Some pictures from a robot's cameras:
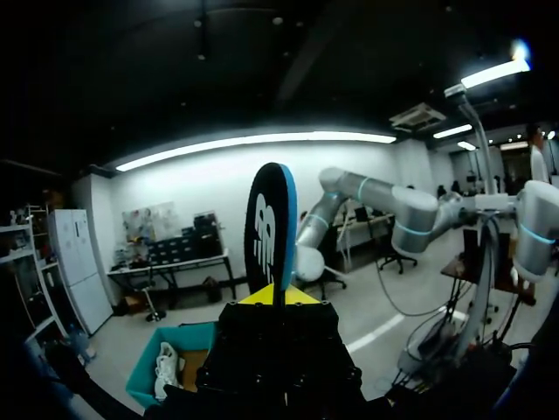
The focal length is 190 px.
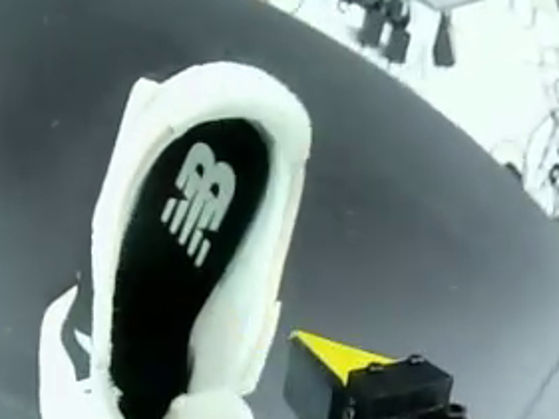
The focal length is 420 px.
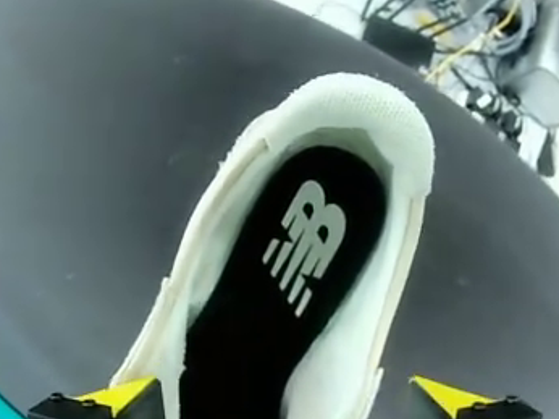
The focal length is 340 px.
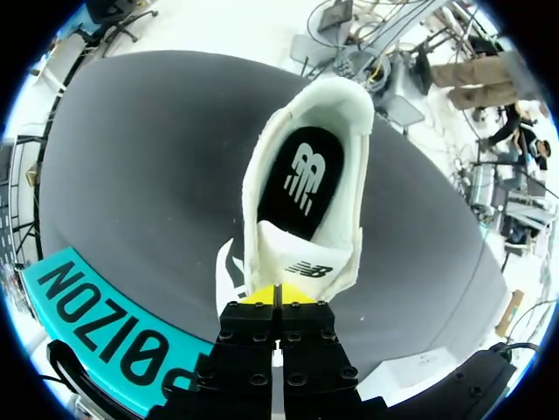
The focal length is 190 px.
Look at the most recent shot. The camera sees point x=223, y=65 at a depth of 17 cm.
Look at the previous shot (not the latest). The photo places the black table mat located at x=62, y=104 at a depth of 20 cm.
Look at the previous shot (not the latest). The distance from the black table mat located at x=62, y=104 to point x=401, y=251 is 23 cm.
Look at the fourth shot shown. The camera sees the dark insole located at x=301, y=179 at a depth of 16 cm.
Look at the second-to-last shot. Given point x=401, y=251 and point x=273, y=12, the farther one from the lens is point x=273, y=12.
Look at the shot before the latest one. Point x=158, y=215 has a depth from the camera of 20 cm.
